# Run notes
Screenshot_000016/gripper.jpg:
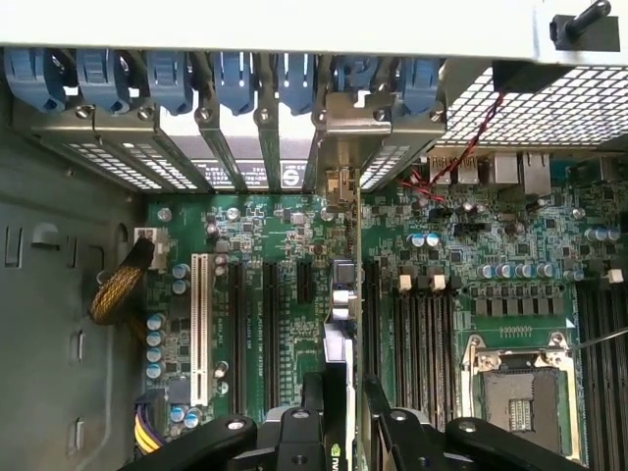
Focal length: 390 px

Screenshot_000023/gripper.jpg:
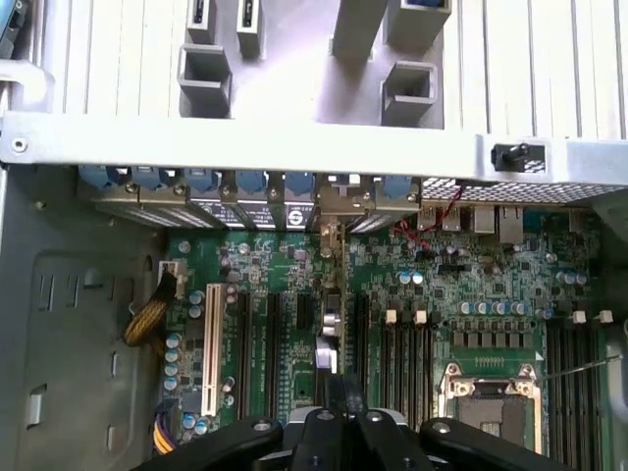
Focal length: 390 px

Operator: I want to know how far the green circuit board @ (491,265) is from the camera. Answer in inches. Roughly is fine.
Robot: 11 in
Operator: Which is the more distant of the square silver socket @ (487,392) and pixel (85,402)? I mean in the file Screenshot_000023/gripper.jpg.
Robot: the square silver socket @ (487,392)
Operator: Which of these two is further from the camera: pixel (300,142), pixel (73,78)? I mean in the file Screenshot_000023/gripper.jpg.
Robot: pixel (73,78)
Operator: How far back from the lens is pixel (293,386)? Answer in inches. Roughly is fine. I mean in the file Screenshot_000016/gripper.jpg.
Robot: 9 in
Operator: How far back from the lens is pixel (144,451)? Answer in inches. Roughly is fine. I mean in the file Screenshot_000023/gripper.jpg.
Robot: 10 in
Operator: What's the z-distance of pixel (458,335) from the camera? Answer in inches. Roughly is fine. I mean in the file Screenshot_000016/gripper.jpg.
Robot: 10 in
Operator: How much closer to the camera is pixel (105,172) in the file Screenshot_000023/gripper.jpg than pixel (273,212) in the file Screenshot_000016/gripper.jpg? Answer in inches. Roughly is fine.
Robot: 4 in
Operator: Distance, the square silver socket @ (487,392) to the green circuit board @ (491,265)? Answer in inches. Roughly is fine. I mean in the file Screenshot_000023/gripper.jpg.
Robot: 4 in
